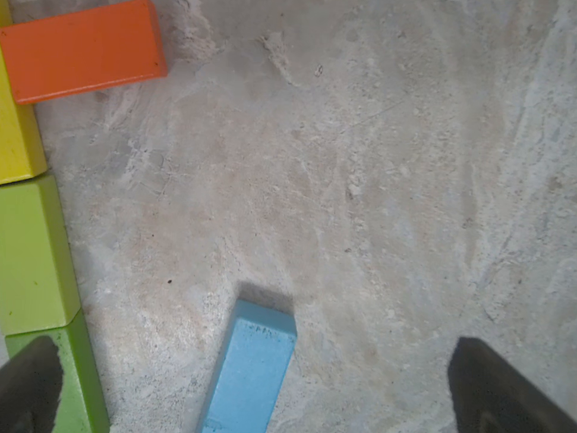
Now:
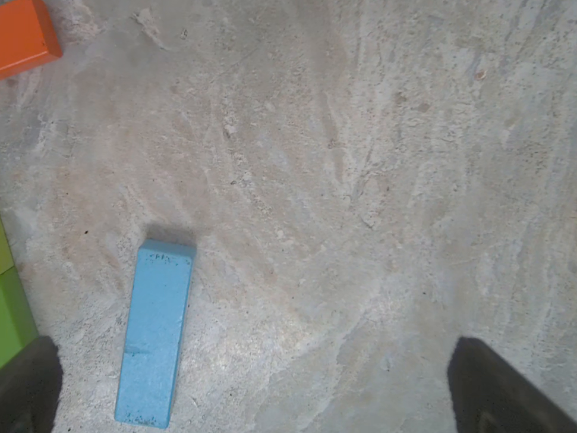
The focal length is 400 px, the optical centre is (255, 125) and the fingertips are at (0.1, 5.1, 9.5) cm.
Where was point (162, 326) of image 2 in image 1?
[252, 403]
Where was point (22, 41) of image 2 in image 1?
[128, 56]
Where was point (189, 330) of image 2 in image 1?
[276, 405]
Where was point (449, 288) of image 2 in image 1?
[563, 393]
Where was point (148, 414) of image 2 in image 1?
out of view
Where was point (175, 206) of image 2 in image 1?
[276, 267]
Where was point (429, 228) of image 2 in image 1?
[556, 329]
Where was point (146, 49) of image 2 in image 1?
[270, 82]
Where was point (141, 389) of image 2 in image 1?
out of view
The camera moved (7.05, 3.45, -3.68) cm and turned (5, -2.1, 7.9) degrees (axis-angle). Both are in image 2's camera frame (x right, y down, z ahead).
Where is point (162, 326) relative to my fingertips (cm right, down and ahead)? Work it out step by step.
Same point in image 1: (252, 403)
Lens distortion: small
Without the rotation = (252, 403) rotated by (-5, 2.1, -7.9) degrees = (310, 455)
Parallax in x = 310 - 162 = 148 px
Pixels from centre = 310 - 255 = 55 px
Depth = (focal length * move right - pixels from centre * move ahead) / parallax = (400 * 7.05 - 55 * (-3.68)) / 148 = (2820 - (-202.4)) / 148 = 3022.4 / 148 = 20.4 cm
Right of the camera ~ -4.7 cm
Down from the camera ~ 9.5 cm
Offset = (right, down, depth) - fingertips = (-4.7, 9.5, 20.4) - (0.1, 5.1, 9.5) = (-4.8, 4.4, 10.9) cm
Would the fingertips close on that exact spot? no
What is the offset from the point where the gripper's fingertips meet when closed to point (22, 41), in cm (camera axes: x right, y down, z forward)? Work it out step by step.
Same point in image 1: (128, 56)
Lens distortion: small
Without the rotation = (128, 56) rotated by (-5, 2.1, -7.9) degrees = (139, 109)
Parallax in x = 139 - 22 = 117 px
Pixels from centre = 139 - 255 = -116 px
Depth = (focal length * move right - pixels from centre * move ahead) / parallax = (400 * 7.05 - (-116) * (-3.68)) / 117 = (2820 - 426.88) / 117 = 2393.12 / 117 = 20.5 cm
Right of the camera ~ -11.9 cm
Down from the camera ~ -4.0 cm
Offset = (right, down, depth) - fingertips = (-11.9, -4.0, 20.5) - (0.1, 5.1, 9.5) = (-12.0, -9.1, 11.0) cm
Would the fingertips close on that exact spot? no
